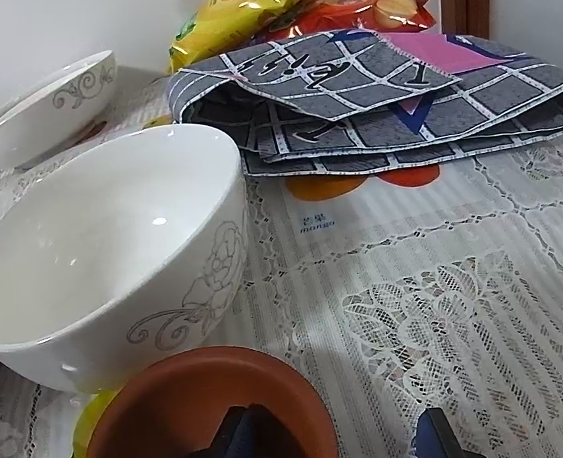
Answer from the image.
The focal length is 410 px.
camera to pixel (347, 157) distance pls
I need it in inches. 8.4 inches
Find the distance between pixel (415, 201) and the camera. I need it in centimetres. 19.4 centimetres
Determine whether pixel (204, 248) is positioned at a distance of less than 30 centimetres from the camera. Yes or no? yes
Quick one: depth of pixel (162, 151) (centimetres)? 17.9 centimetres
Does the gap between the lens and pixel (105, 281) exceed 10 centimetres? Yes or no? yes
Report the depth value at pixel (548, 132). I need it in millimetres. 202 millimetres
